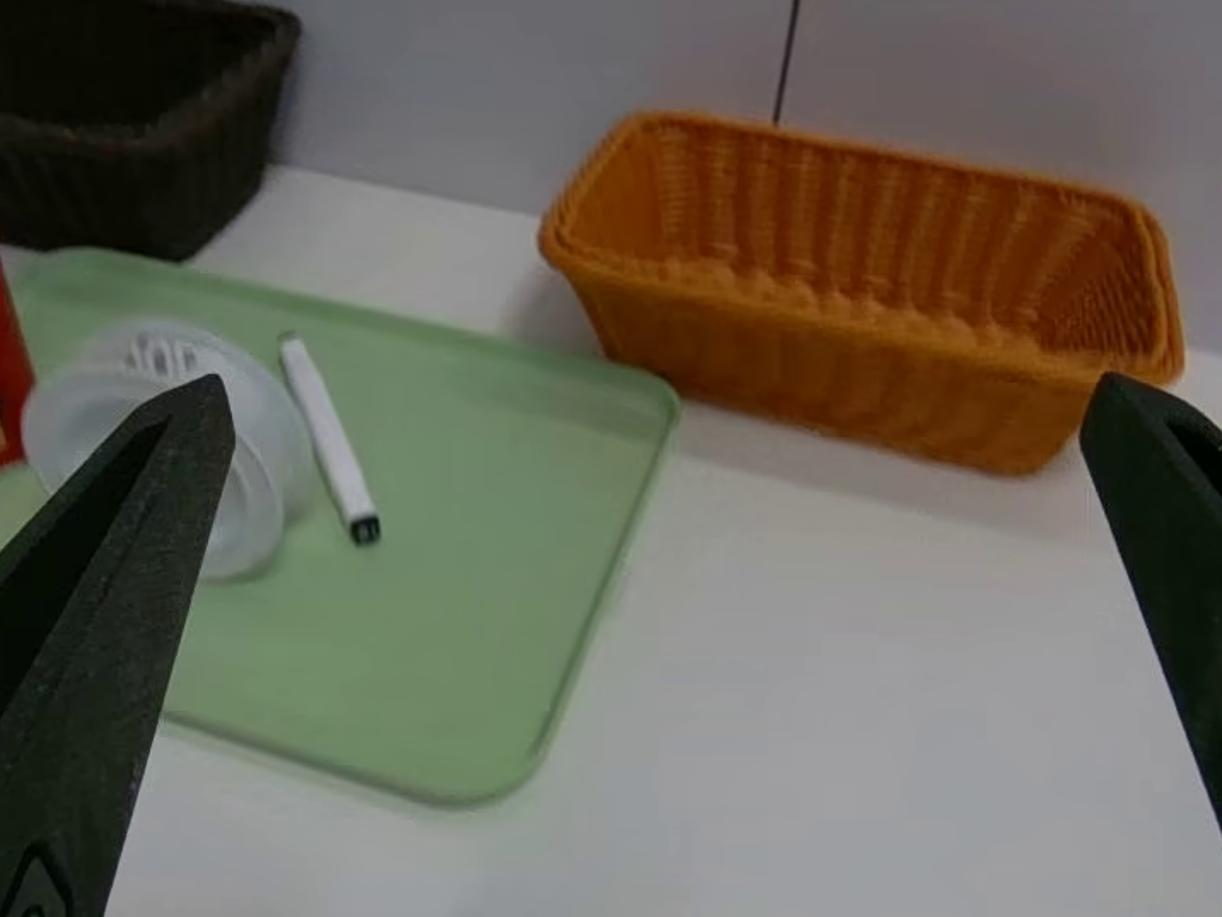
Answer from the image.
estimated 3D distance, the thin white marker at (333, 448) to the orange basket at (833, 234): 0.318 m
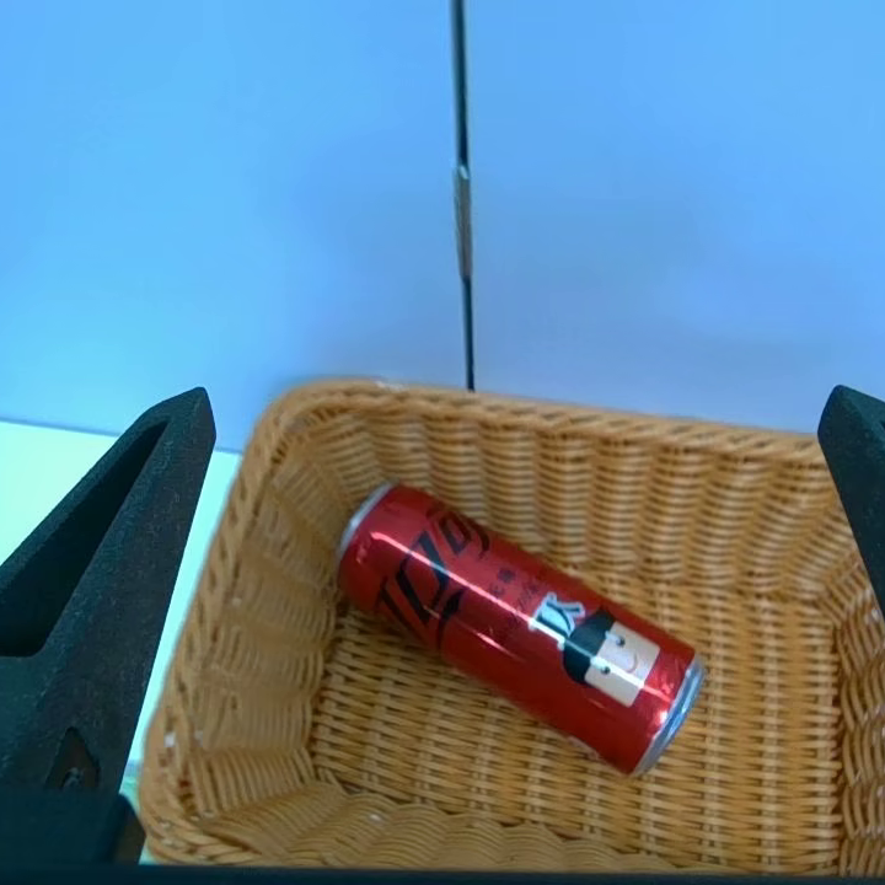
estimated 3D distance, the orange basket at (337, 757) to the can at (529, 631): 0.104 m
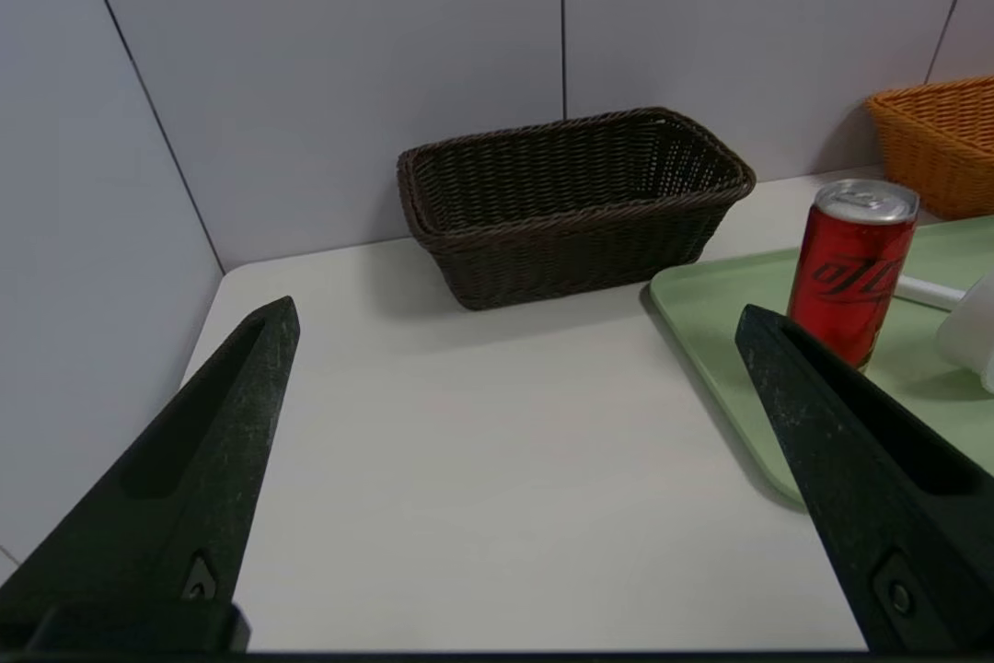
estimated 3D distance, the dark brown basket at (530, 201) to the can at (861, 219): 0.365 m
